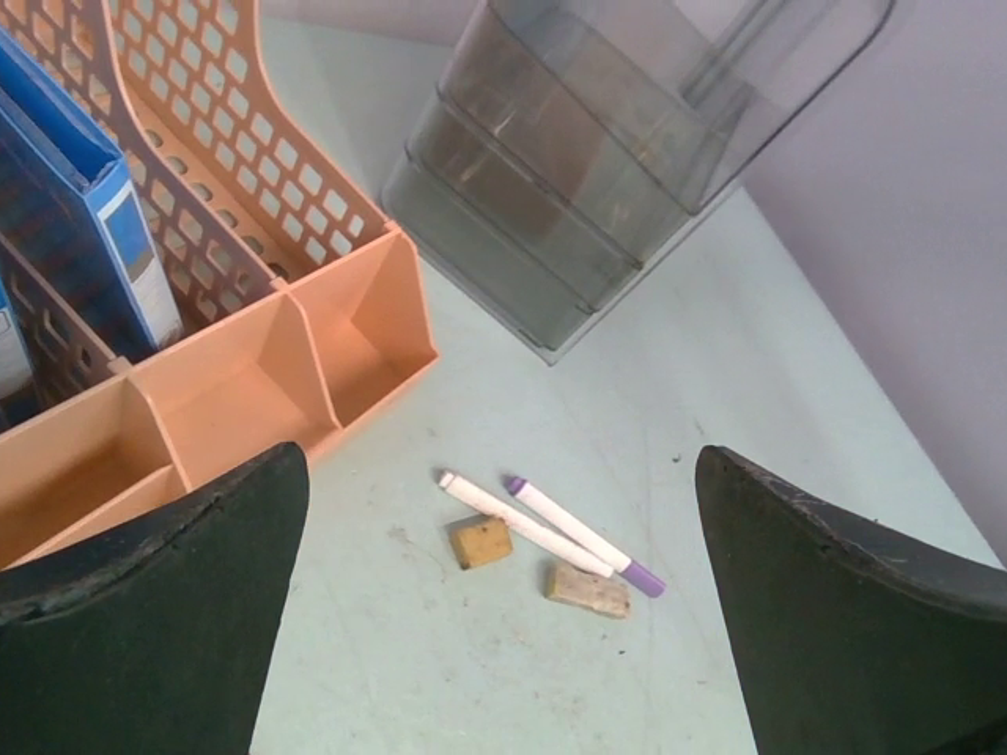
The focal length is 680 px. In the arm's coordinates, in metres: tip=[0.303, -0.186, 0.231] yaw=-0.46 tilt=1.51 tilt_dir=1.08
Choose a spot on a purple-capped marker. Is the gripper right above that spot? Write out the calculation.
Purple-capped marker: pixel (647, 582)
Going straight down, the gripper lands at: (272, 669)
Error right in the image ~ 0.222 m
Error up in the image ~ 0.074 m
Image right, in the arm's axes = (cos(yaw), sin(yaw)) = (cos(-0.46), sin(-0.46)) = (0.896, -0.444)
Image up, in the arm's axes = (-sin(yaw), cos(yaw)) = (0.444, 0.896)
Move = error right * image right + error up * image up = 0.222 * (0.896, -0.444) + 0.074 * (0.444, 0.896) = (0.232, -0.032) m
New position = tip + move = (0.303, -0.186) + (0.232, -0.032) = (0.535, -0.218) m
Distance to move = sqrt(0.232**2 + (-0.032)**2) = 0.234 m
Lined up (within 0.02 m)? 0.234 >= 0.02, so no
